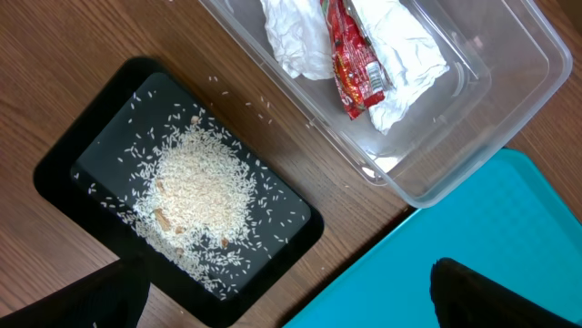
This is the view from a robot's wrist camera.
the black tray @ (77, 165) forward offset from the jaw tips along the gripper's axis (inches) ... 9.2
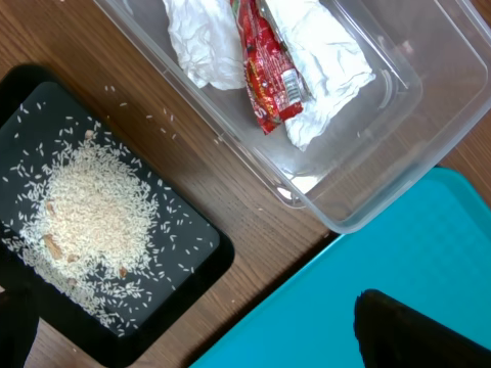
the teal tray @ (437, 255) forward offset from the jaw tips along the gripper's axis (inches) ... 9.4
